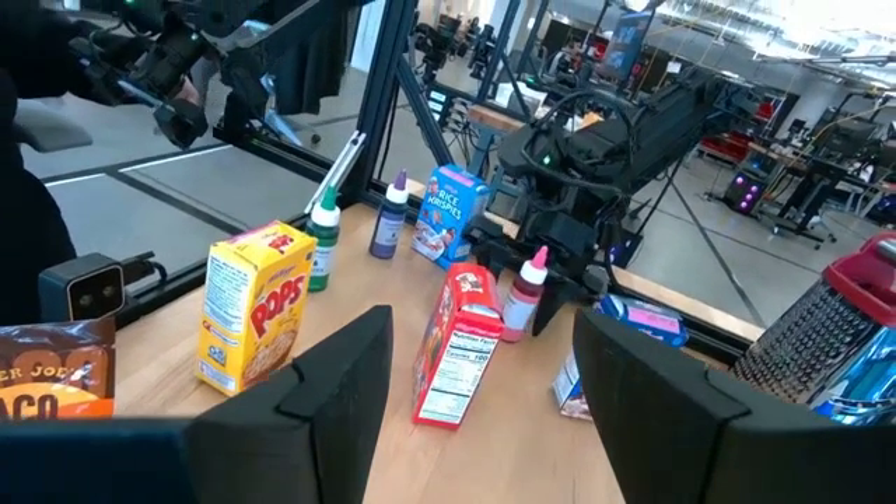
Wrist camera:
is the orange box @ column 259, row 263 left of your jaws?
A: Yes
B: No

A

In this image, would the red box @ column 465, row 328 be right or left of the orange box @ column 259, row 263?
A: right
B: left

A

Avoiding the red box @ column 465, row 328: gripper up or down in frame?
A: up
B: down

A

